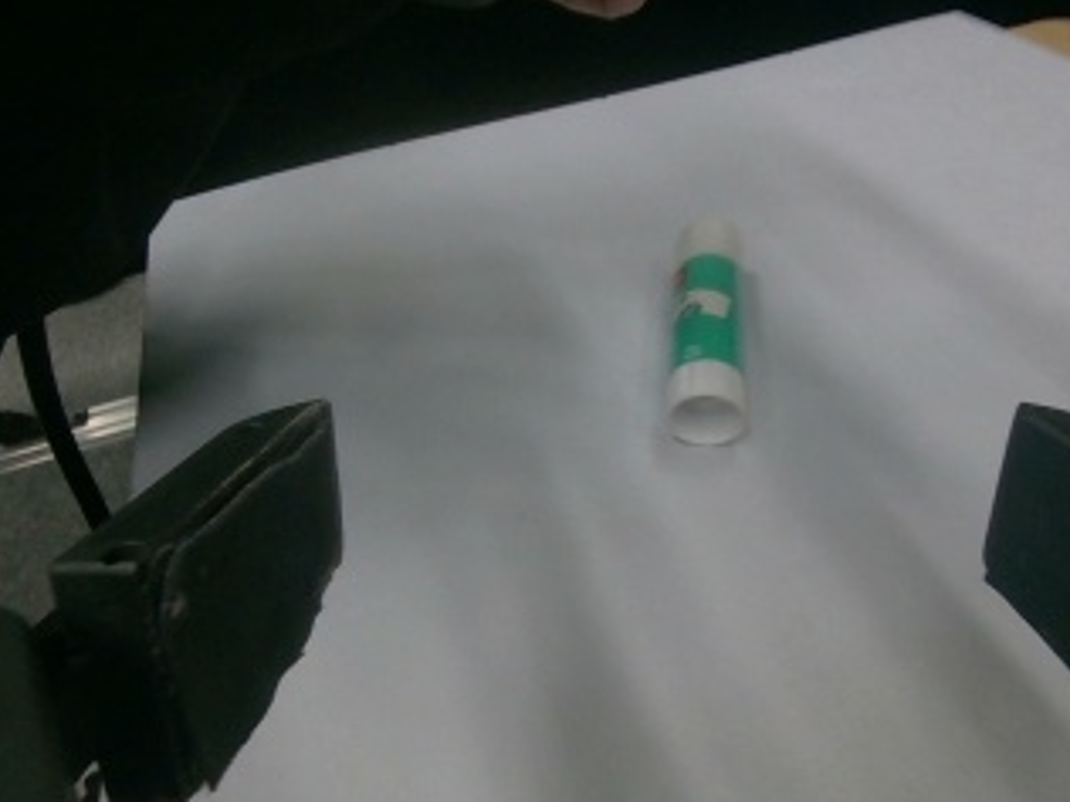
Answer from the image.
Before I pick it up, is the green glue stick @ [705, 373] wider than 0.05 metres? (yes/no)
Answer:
No.
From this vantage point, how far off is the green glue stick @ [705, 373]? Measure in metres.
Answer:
Approximately 0.225 metres.
